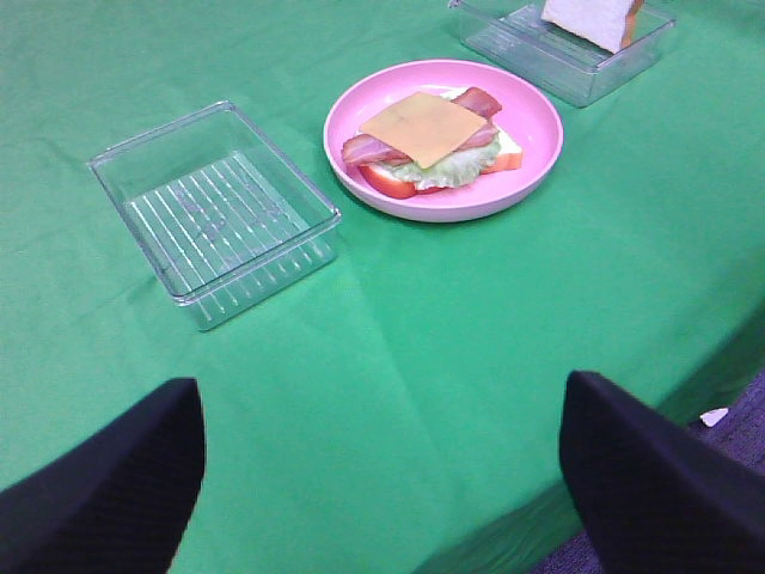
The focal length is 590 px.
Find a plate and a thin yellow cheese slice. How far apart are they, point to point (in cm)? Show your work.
Plate: at (530, 118), depth: about 54.9 cm
Thin yellow cheese slice: at (426, 126), depth: about 51.2 cm
Difference across the image: about 10.0 cm
Depth difference = 54.9 - 51.2 = 3.7 cm
Straight-line distance = sqrt(difference across the image^2 + depth difference^2) = sqrt(10.0^2 + 3.7^2) = 10.7 cm
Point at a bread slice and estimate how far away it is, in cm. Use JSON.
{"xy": [604, 23], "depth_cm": 62.4}
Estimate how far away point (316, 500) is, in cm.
35.1
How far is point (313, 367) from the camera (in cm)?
40.8
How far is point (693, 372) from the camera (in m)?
0.41
